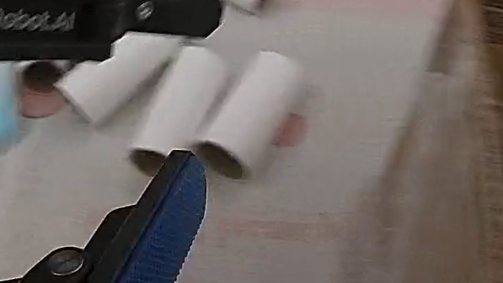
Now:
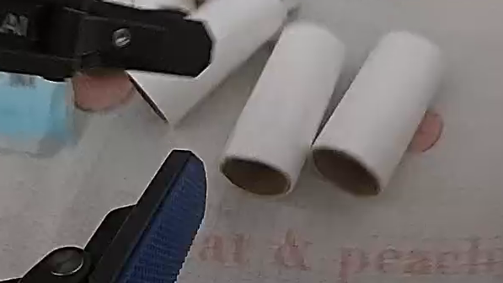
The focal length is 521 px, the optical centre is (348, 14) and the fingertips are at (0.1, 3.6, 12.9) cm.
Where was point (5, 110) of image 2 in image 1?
out of view
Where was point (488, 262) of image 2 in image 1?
[332, 231]
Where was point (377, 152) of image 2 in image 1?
[245, 146]
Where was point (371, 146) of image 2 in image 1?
[241, 141]
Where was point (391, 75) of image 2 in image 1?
[259, 86]
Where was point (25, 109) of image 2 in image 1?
out of view
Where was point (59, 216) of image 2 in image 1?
[10, 203]
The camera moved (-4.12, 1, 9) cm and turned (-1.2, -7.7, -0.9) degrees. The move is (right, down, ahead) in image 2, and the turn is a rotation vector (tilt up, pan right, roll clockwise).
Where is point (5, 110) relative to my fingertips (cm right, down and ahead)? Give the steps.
Match in image 1: out of view, so can't triangulate
Depth by eye ≈ 27.1 cm
Right of the camera ≈ -21.5 cm
Down from the camera ≈ 6.0 cm
From the fingertips = (right, down, depth) - fingertips = (-21.5, 6.0, 27.1) - (0.1, 3.6, 12.9) = (-21.6, 2.4, 14.2) cm
Would closing now pinch that exact spot? no
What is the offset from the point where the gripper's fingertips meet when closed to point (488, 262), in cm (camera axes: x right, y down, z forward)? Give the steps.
Match in image 1: (332, 231)
Lens distortion: too large to triangulate
Depth by eye ≈ 24.6 cm
Right of the camera ≈ 7.4 cm
Down from the camera ≈ 13.1 cm
From the fingertips = (right, down, depth) - fingertips = (7.4, 13.1, 24.6) - (0.1, 3.6, 12.9) = (7.3, 9.5, 11.7) cm
Would closing now pinch that exact spot? no
